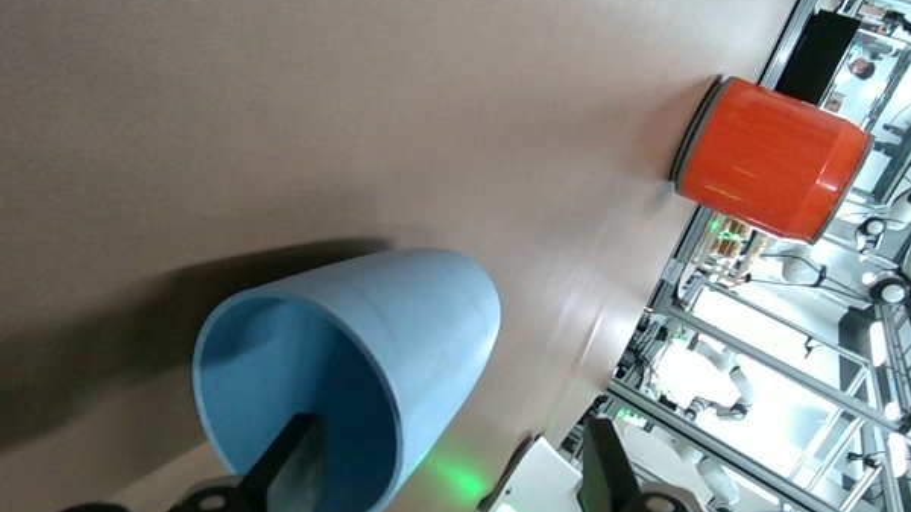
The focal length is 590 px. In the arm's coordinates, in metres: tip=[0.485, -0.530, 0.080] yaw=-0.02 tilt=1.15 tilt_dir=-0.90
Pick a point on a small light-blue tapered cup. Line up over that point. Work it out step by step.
Small light-blue tapered cup: at (375, 342)
Going straight down, the gripper lands at: (412, 432)
Offset right in the image ≈ 0.009 m (measured in the arm's xy plane; from this camera angle, the point appears left of the landing spot)
Offset up in the image ≈ 0.024 m
Image right, in the arm's axes = (cos(yaw), sin(yaw)) = (cos(-0.02), sin(-0.02)) = (1.000, -0.020)
Image up, in the arm's axes = (-sin(yaw), cos(yaw)) = (0.020, 1.000)
Move = offset right × image right + offset up × image up = 0.009 × (1.000, -0.020) + 0.024 × (0.020, 1.000) = (0.009, 0.024) m
Goal = tip + move = (0.485, -0.530) + (0.009, 0.024) = (0.494, -0.506) m
Length of the move = √(0.009² + 0.024²) = 0.026 m
Lined up already (within 0.02 m)? 0.026 ≥ 0.02, so no
